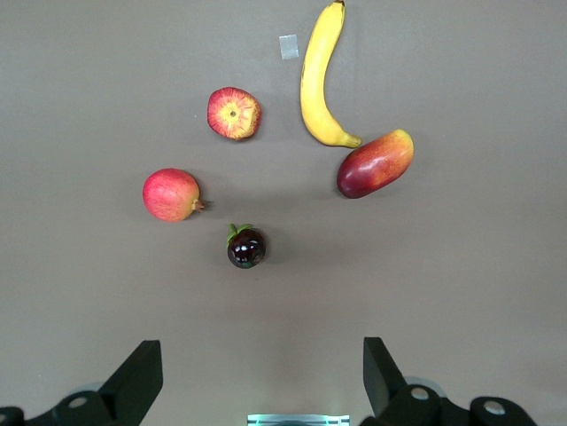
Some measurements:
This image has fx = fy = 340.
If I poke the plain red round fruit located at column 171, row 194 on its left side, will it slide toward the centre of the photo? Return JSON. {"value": "yes"}
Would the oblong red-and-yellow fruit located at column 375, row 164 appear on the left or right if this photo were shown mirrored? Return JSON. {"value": "left"}
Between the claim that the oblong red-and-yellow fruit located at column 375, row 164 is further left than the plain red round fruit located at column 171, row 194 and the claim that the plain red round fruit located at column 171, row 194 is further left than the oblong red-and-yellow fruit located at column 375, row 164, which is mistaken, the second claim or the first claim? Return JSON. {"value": "the first claim"}
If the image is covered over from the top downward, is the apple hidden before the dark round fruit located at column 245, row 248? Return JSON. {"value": "yes"}
